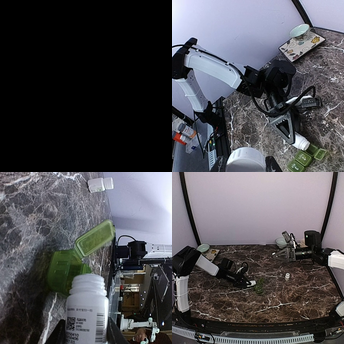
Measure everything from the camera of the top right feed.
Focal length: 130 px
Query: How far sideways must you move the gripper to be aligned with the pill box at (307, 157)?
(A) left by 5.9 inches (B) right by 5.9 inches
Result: B
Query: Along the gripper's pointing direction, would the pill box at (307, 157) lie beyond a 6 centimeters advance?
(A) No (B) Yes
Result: B
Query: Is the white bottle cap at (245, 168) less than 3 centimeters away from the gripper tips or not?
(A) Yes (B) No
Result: A
